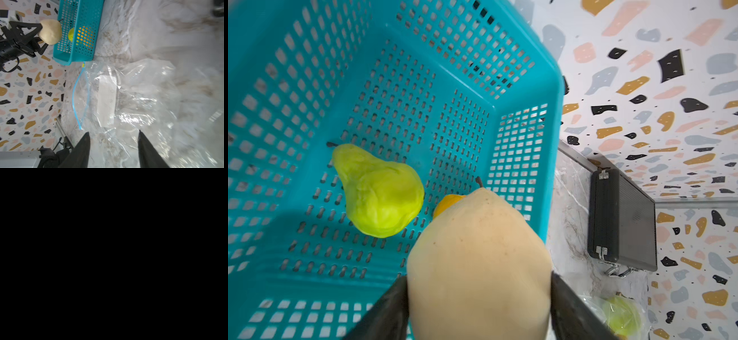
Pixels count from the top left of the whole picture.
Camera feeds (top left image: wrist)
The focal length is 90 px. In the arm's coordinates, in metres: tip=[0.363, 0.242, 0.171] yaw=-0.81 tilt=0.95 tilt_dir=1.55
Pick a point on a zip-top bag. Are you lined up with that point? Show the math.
Zip-top bag: pixel (134, 90)
Spot straight below the gripper: (164, 117)
Offset right in the image ≈ -0.071 m
Offset up in the image ≈ 0.058 m
Image right, in the arm's axes = (cos(yaw), sin(yaw)) = (cos(-0.81), sin(-0.81)) = (0.689, -0.724)
Image up, in the arm's axes = (-sin(yaw), cos(yaw)) = (0.724, 0.689)
Move = offset right × image right + offset up × image up = -0.071 × (0.689, -0.724) + 0.058 × (0.724, 0.689) = (-0.007, 0.091) m
Goal = tip + move = (0.363, 0.242) + (-0.007, 0.091) = (0.356, 0.333) m
Length of the move = √((-0.007)² + 0.091²) = 0.091 m
Lined up (within 0.02 m)? 0.091 ≥ 0.02, so no
